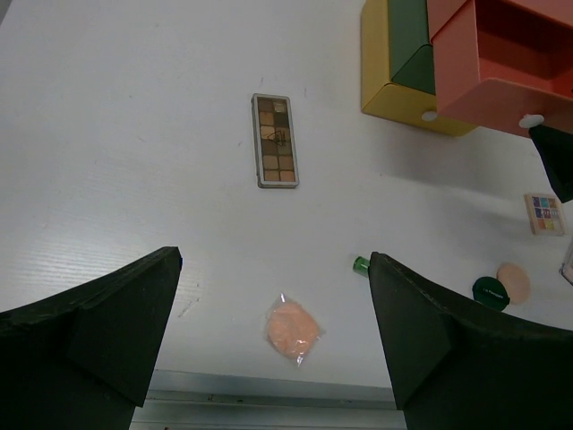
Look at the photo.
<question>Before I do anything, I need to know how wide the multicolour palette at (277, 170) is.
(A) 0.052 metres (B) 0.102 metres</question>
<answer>A</answer>
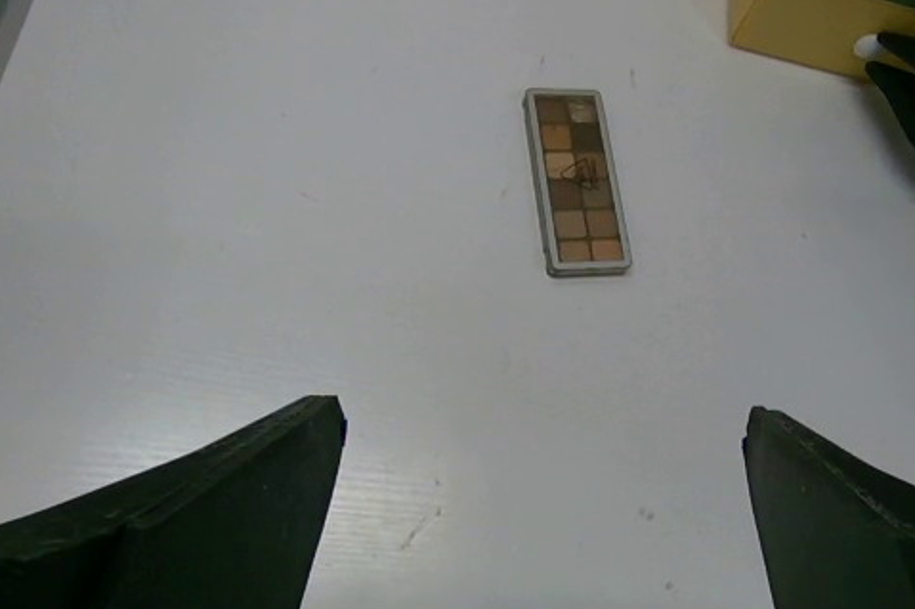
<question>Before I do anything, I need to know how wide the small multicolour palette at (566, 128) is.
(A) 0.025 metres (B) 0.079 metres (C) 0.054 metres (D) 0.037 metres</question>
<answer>C</answer>
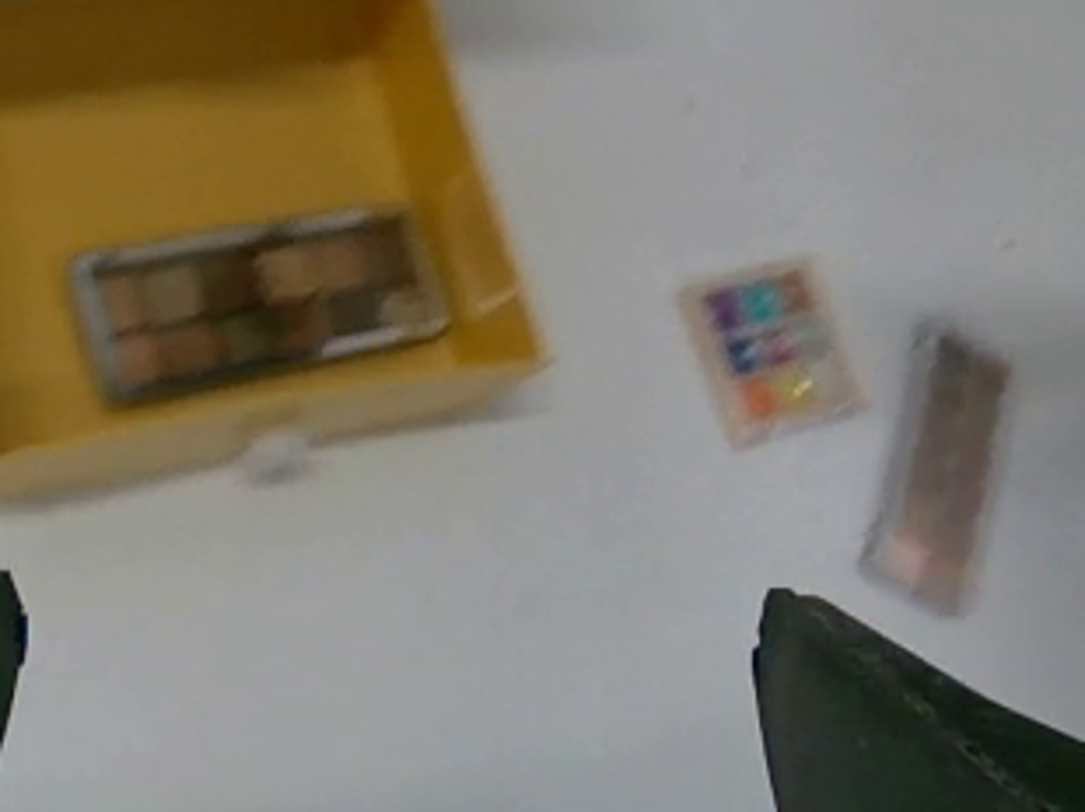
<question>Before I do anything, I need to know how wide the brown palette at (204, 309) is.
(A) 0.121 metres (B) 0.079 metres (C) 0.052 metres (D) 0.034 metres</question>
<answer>C</answer>
